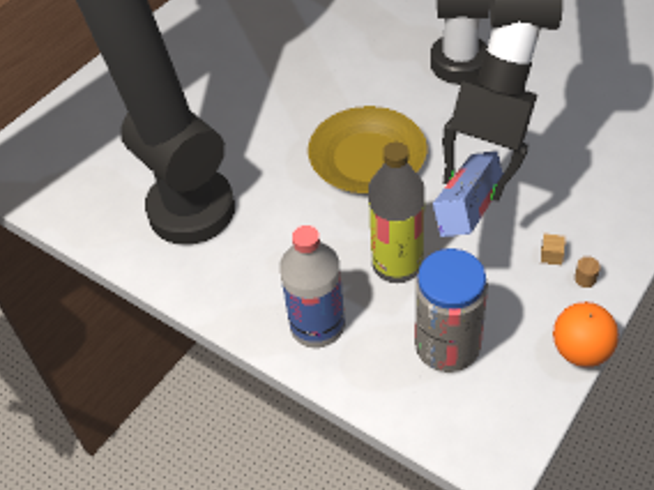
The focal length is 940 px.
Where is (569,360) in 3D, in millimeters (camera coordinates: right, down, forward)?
(292, 139, 1120)

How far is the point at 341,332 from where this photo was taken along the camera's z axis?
120.1 cm

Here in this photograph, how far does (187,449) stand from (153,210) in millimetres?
937

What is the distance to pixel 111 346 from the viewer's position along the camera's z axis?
1978 millimetres

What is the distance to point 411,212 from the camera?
1.134 meters

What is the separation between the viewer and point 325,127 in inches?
55.13

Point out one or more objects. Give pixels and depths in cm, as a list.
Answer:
- box (468, 194): 109.6 cm
- bottle (312, 291): 109.5 cm
- plate (360, 143): 139.6 cm
- jar (450, 309): 105.1 cm

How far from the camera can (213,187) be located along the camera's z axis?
1.321 m

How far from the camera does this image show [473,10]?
4.448ft

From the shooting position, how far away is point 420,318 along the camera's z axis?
1.097 metres

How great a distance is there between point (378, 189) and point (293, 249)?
12.6 centimetres

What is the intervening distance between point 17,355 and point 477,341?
1.461 m

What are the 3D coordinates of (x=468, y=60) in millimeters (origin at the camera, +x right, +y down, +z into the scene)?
(221, -288, 1447)

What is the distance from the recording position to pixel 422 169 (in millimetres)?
1363
